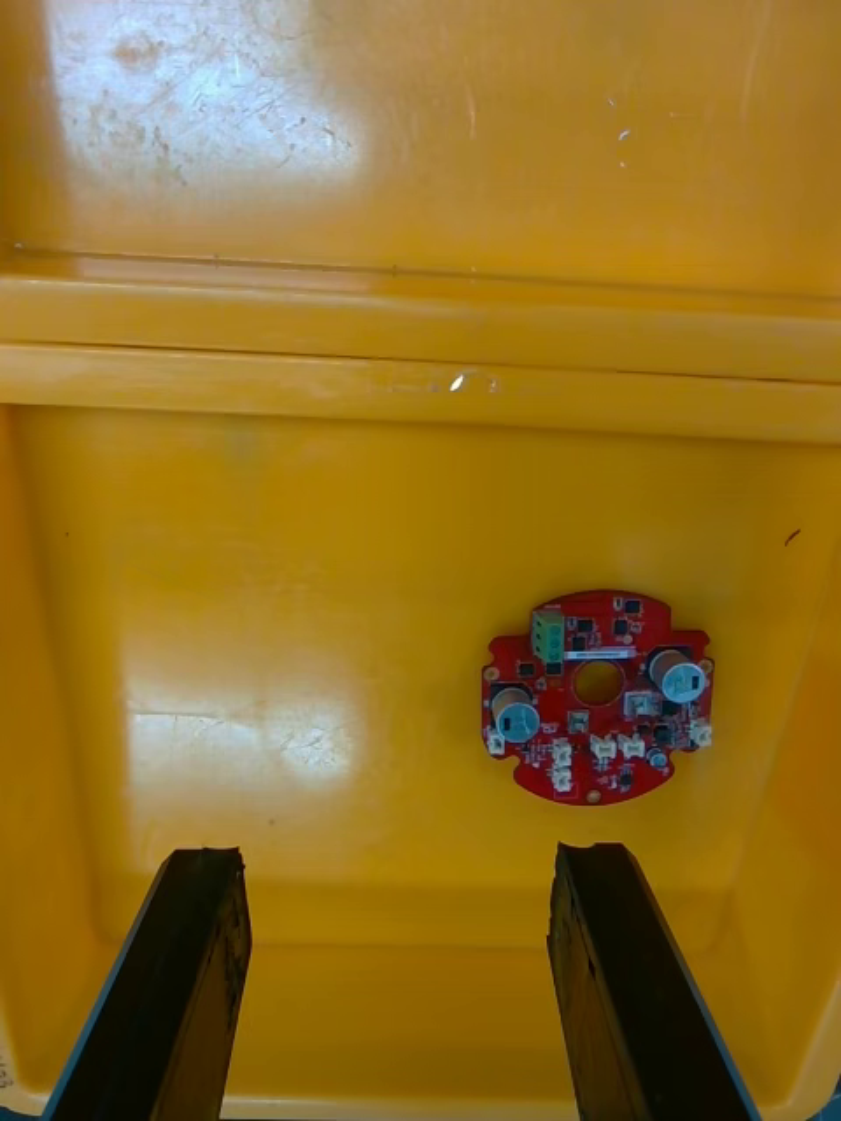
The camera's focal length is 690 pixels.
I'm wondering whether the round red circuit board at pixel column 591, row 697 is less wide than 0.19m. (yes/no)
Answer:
Yes.
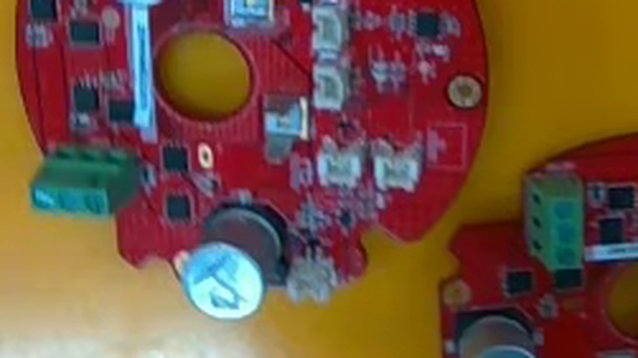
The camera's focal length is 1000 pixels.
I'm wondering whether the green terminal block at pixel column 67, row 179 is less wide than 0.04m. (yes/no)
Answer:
Yes.
